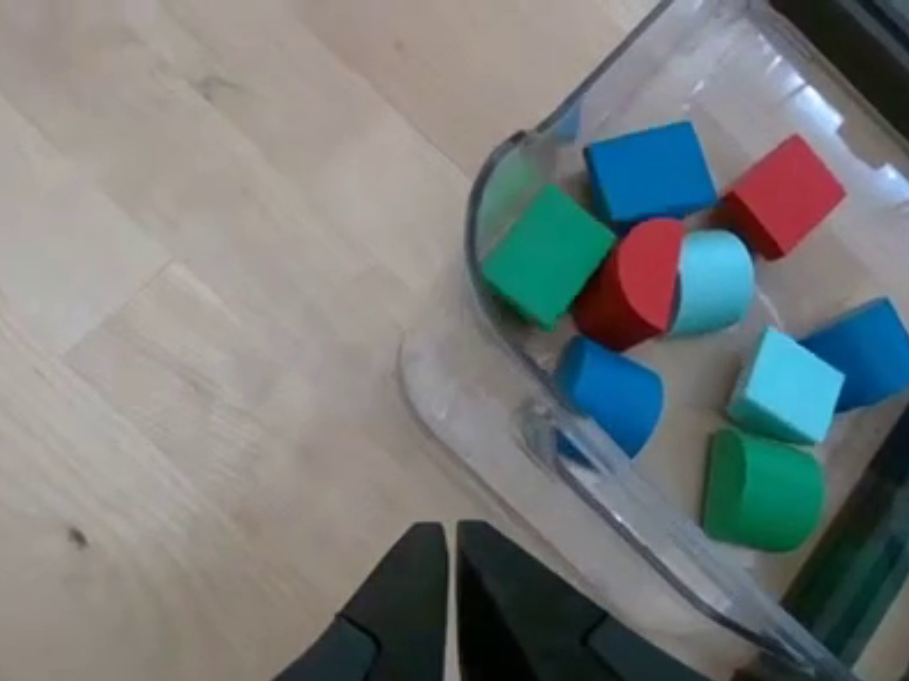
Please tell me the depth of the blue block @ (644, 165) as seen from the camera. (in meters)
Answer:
0.260
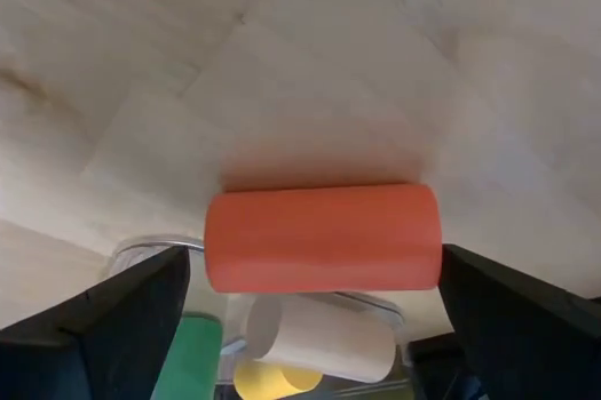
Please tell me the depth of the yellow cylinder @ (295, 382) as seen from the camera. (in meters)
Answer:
0.182
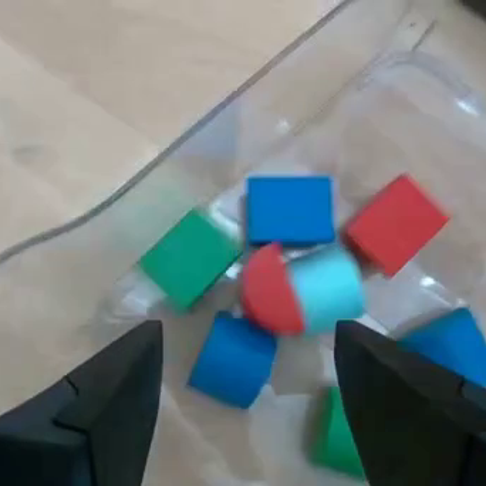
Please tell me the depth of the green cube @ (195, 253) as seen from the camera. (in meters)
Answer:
0.202
